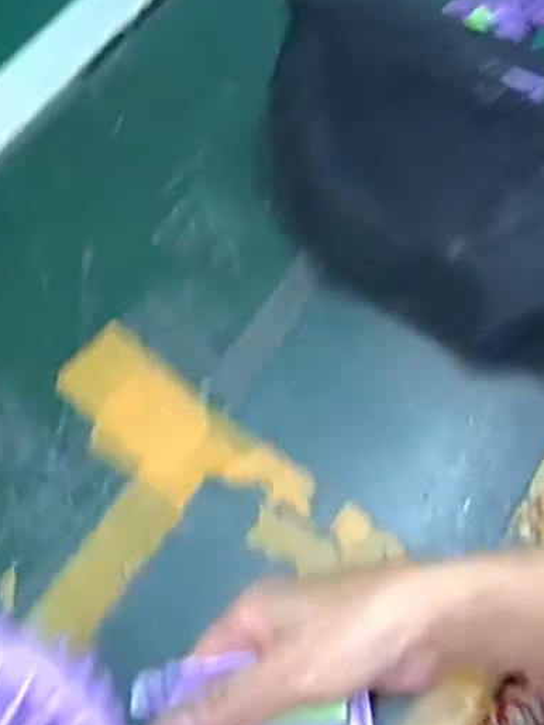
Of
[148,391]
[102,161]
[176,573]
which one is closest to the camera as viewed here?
[176,573]

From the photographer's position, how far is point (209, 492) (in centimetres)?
44.2

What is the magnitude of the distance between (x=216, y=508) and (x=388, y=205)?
0.602 feet

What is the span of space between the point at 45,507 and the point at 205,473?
0.08 metres

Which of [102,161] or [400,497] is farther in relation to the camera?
[102,161]

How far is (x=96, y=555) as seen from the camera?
0.43 meters

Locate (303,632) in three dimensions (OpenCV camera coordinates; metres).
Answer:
(0.013, 0.102, 0.331)

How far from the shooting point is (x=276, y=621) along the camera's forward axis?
0.34 meters

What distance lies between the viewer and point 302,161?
49.3 centimetres

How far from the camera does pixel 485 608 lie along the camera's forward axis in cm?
33.9

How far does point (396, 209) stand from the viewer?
454mm

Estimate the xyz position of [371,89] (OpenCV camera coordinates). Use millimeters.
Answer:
(55, -151, 463)

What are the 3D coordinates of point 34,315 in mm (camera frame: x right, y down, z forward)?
(-132, -27, 492)

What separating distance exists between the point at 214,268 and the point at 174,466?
117 millimetres

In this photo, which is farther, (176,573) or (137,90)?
(137,90)

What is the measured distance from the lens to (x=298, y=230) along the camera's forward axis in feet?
1.61

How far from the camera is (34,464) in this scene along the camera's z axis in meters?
0.46

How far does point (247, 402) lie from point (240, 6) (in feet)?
0.95

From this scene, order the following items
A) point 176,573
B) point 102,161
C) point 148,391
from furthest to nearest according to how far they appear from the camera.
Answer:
point 102,161, point 148,391, point 176,573

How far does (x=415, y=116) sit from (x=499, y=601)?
0.824 feet

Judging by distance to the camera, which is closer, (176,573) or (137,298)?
(176,573)

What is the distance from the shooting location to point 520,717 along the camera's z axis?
48.6 centimetres

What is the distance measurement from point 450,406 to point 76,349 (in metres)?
0.21
